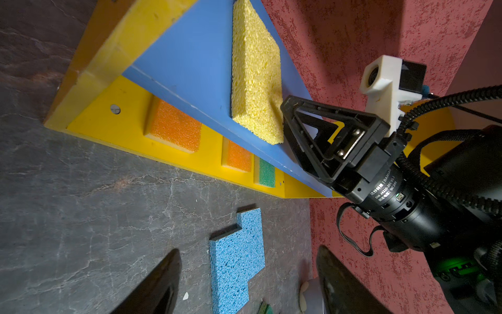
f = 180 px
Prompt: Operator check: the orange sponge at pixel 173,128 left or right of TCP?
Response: Left, no doubt.

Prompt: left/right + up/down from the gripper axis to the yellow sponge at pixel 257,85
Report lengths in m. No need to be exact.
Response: Go 0.01 meters to the right and 0.07 meters up.

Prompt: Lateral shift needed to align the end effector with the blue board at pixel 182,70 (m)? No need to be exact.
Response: Just about 0.04 meters to the left.

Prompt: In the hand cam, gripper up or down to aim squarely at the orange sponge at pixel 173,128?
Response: Head up to aim at the orange sponge at pixel 173,128.

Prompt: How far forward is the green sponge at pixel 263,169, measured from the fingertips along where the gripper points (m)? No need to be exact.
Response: That'd be 0.29 meters.

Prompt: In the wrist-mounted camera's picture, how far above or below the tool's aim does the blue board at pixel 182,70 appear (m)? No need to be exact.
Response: 0.08 meters up.

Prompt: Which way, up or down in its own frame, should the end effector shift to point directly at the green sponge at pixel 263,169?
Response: In the gripper's frame, pointing straight at the green sponge at pixel 263,169 requires the gripper to move down.

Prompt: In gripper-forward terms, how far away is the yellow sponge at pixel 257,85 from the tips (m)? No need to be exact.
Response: Looks like 0.11 meters.

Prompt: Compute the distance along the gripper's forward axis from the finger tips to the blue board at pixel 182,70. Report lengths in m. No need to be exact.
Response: Around 0.06 meters to go.

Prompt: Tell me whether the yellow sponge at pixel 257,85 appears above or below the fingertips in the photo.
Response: The yellow sponge at pixel 257,85 appears above the fingertips in the photo.

